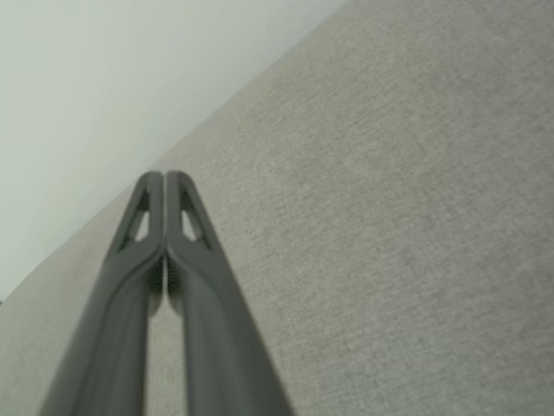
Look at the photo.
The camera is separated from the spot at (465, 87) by 10 inches.
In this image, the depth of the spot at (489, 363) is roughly 8 inches.
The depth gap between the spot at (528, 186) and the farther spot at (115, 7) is 13 inches.
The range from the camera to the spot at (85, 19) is 22 inches.
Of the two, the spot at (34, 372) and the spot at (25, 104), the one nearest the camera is the spot at (34, 372).
